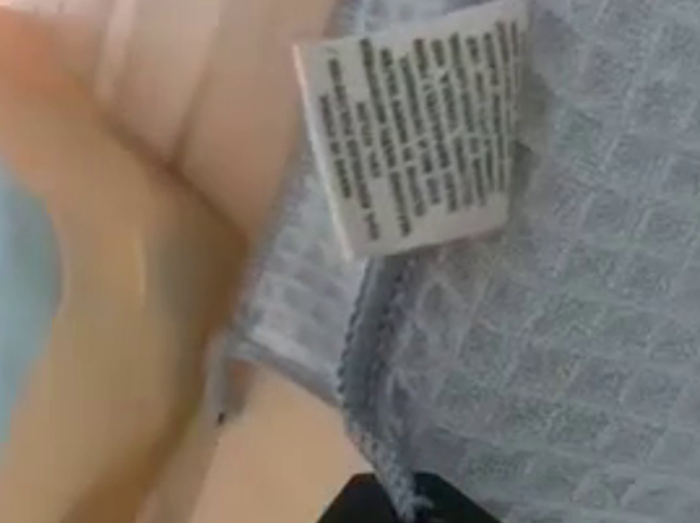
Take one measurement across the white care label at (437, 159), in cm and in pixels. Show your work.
Real size ≈ 3.2 cm
Endpoints: (406, 24), (457, 240)
Apparent size = √((457 − 406)² + (240 − 24)²) = 222 px
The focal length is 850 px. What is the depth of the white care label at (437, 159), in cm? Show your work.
Depth = focal length × real size ÷ apparent size = 850 × 3.2 ÷ 222 = 12.3 cm
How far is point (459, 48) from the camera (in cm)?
12.4
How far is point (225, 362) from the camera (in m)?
0.24
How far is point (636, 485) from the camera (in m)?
0.14
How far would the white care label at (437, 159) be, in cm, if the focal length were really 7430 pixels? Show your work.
Depth = focal length × real size ÷ apparent size = 7430 × 3.2 ÷ 222 = 107.1 cm
